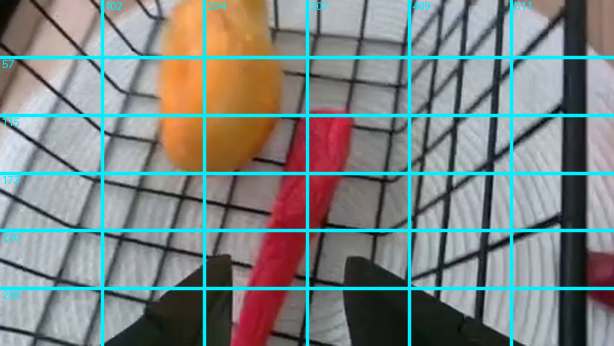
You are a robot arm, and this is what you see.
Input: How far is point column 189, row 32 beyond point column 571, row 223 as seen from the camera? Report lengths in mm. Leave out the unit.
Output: 105
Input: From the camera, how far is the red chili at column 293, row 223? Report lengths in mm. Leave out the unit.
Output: 211
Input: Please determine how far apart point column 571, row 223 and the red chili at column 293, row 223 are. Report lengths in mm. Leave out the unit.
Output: 122
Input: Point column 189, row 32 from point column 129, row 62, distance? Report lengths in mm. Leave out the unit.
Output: 69
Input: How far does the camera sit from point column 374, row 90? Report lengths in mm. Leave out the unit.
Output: 257
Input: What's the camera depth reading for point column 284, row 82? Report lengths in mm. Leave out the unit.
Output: 260
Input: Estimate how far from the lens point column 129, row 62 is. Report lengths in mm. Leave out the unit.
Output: 262
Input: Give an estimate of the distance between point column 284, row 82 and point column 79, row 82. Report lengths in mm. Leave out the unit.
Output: 120
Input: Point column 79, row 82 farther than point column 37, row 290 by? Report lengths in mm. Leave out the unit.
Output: 47
